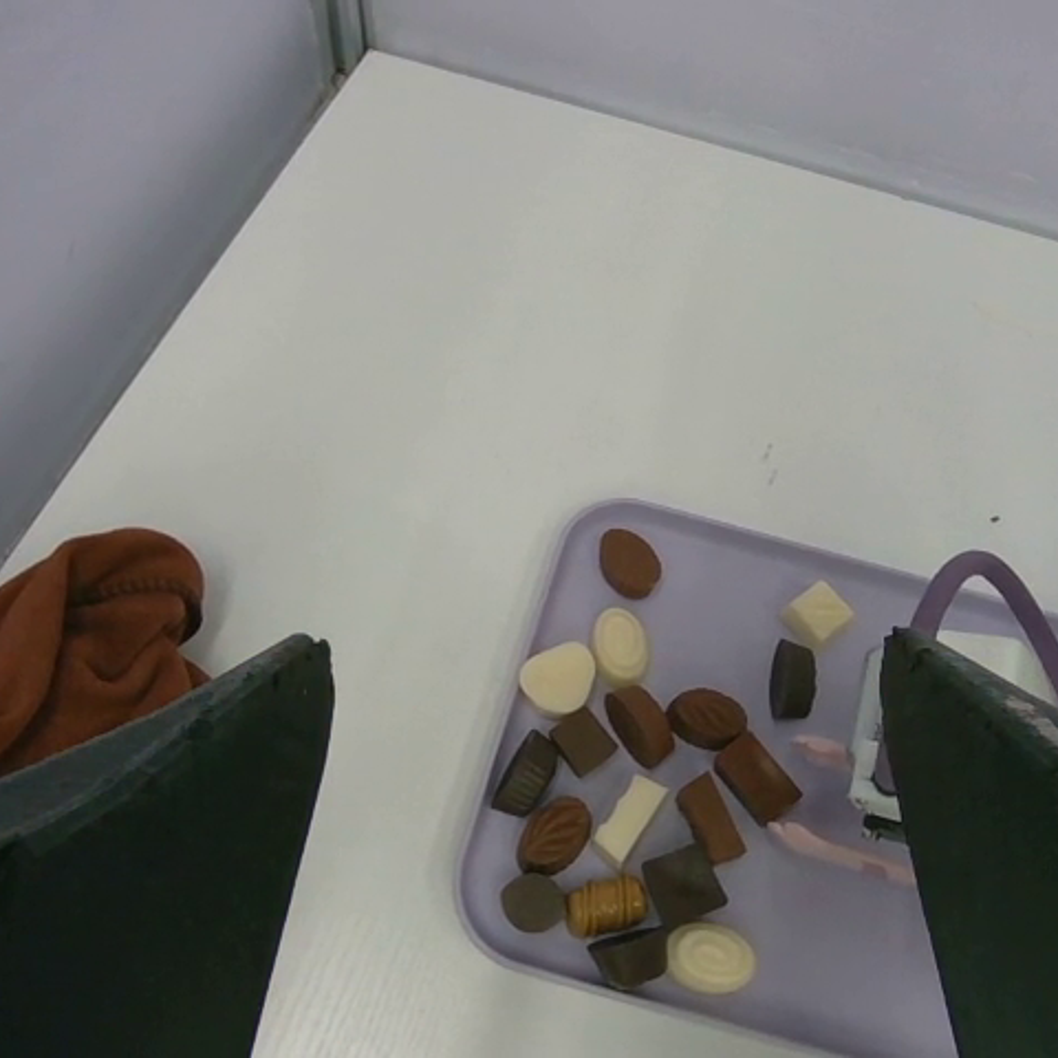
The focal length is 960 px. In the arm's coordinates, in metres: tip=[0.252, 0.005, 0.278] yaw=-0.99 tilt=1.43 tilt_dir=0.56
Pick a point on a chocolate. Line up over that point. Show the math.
Chocolate: at (748, 770)
Spot straight below the gripper: (539, 928)
Offset right in the image ≈ 0.085 m
Offset up in the image ≈ 0.062 m
Image right, in the arm's axes = (cos(yaw), sin(yaw)) = (cos(-0.99), sin(-0.99)) = (0.549, -0.836)
Image up, in the arm's axes = (-sin(yaw), cos(yaw)) = (0.836, 0.549)
Move = offset right × image right + offset up × image up = 0.085 × (0.549, -0.836) + 0.062 × (0.836, 0.549) = (0.098, -0.037) m
New position = tip + move = (0.252, 0.005) + (0.098, -0.037) = (0.350, -0.032) m
Length of the move = √(0.098² + (-0.037)²) = 0.105 m
Lined up to begin with (within 0.02 m)? 0.105 ≥ 0.02, so no
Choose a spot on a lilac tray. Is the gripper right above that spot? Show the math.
Lilac tray: at (845, 997)
Spot straight below the gripper: (539, 928)
Offset right in the image ≈ 0.122 m
Offset up in the image ≈ -0.023 m
Image right, in the arm's axes = (cos(yaw), sin(yaw)) = (cos(-0.99), sin(-0.99)) = (0.549, -0.836)
Image up, in the arm's axes = (-sin(yaw), cos(yaw)) = (0.836, 0.549)
Move = offset right × image right + offset up × image up = 0.122 × (0.549, -0.836) + (-0.023) × (0.836, 0.549) = (0.048, -0.115) m
New position = tip + move = (0.252, 0.005) + (0.048, -0.115) = (0.300, -0.110) m
Length of the move = √(0.048² + (-0.115)²) = 0.125 m
Lined up (within 0.02 m)? 0.125 ≥ 0.02, so no
